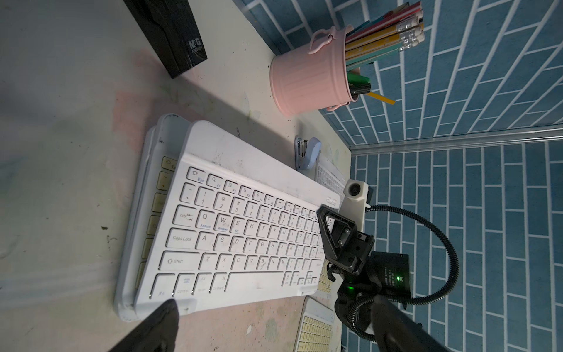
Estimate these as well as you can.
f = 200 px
Estimate the straight-line distance from the gripper tips to the white keyboard at (223, 245). Measure in centimeters. Number only.
9.7

